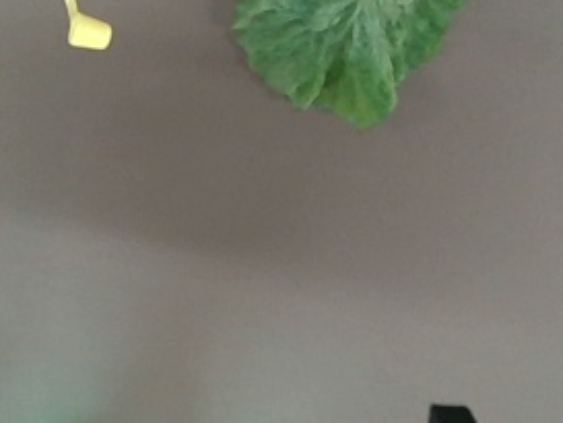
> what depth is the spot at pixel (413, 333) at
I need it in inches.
23 inches
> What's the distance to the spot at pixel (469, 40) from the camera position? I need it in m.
0.46 meters
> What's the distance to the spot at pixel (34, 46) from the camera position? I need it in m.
0.47 meters
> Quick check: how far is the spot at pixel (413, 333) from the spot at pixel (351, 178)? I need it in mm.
139 millimeters
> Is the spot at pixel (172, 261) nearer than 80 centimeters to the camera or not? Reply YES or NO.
YES
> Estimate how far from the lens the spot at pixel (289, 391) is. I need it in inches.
25 inches
